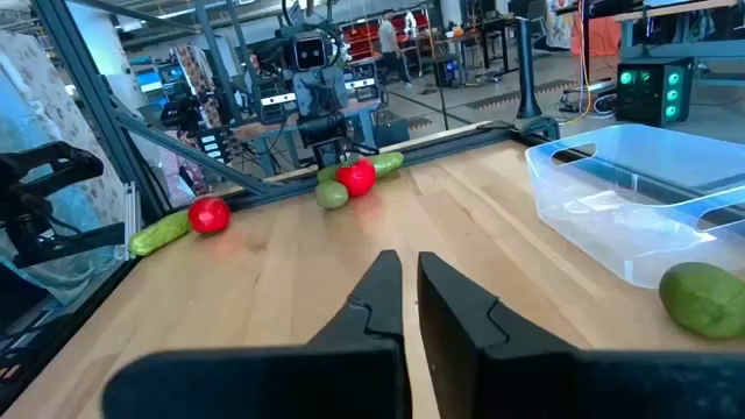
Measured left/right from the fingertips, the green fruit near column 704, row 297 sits 8.4 inches to the right.
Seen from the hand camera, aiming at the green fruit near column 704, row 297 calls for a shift down.
